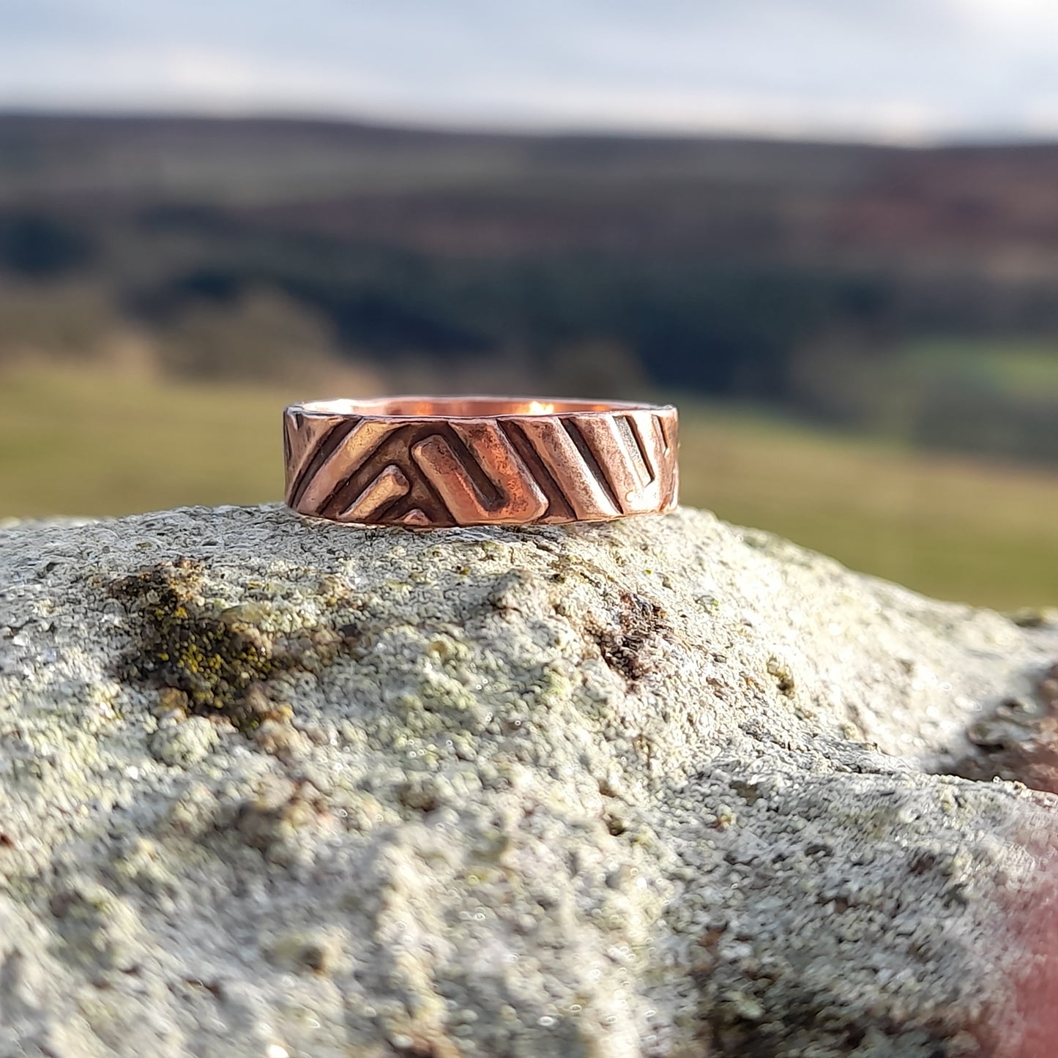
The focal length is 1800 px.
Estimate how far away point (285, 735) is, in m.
0.083
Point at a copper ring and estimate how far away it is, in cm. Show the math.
Location: (477, 460)
Endpoints: (287, 460), (674, 460)
Apparent size = 674 - 287 = 387 px
Physical size ≈ 2.1 cm
Depth = focal length × physical size / apparent size = 1800 × 2.1 / 387 = 9.8 cm
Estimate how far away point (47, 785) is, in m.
0.080
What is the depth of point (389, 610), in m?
0.089
